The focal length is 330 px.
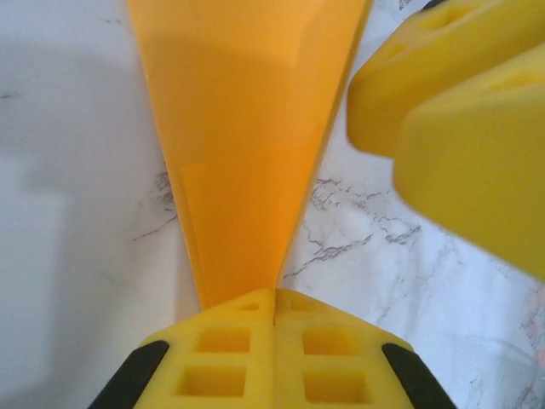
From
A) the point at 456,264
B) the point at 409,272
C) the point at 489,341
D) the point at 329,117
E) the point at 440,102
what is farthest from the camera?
the point at 489,341

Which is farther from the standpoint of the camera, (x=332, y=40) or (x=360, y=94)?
(x=332, y=40)

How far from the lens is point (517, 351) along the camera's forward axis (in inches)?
9.41

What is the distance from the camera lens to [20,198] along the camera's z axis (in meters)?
0.062

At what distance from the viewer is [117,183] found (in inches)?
2.86

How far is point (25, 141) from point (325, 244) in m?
0.087

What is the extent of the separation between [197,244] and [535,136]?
0.068 metres

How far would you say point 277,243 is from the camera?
0.097m

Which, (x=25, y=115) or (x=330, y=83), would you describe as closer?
(x=25, y=115)

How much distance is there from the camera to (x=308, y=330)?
0.228ft

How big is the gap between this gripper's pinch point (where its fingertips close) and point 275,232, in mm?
21

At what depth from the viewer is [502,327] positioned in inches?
8.77

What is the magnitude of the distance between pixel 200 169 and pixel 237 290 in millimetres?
33

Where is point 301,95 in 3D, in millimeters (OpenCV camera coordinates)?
(9, -34, 106)

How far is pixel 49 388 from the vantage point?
2.50 inches

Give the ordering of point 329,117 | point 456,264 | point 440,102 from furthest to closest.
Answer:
1. point 456,264
2. point 329,117
3. point 440,102

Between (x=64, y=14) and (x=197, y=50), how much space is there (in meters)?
0.028

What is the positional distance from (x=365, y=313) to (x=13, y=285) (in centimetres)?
11.0

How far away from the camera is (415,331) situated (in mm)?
150

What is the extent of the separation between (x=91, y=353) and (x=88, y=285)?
0.56 inches

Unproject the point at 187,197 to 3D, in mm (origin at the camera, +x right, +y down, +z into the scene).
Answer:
(-20, -1, 81)

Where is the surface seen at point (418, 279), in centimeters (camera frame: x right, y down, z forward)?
(6.8, 3.5, 15.3)

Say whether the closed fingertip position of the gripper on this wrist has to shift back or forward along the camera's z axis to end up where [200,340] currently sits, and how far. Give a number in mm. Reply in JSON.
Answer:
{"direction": "back", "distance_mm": 28}

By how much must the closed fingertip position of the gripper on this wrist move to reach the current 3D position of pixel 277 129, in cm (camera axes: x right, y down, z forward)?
(0.1, -5.1, 0.2)

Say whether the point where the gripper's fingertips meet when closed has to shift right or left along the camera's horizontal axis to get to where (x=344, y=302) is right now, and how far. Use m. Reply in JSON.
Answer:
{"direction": "right", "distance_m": 0.025}

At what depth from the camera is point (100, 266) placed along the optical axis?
0.070m
